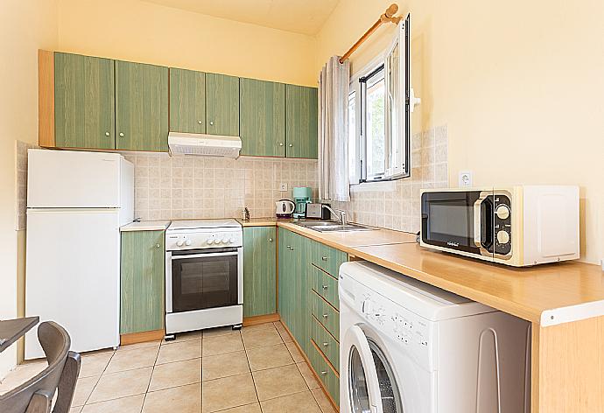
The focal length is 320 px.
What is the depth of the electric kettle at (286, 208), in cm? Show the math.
Opposite edges: (275, 208), (295, 208)
Physical span ≈ 20.0 cm
Apparent span = 295 - 275 = 20 px
Depth = focal length × physical span / apparent span = 320 × 20.0 / 20 = 320.0 cm
